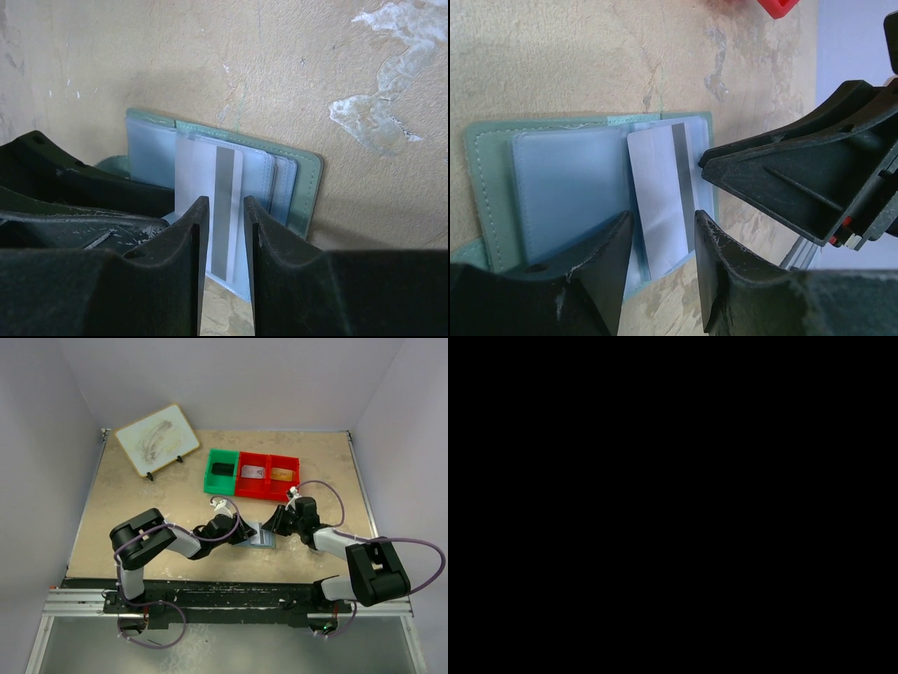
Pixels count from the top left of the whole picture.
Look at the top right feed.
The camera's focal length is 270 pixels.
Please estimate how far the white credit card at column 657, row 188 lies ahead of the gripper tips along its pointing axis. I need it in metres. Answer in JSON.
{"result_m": 0.017}
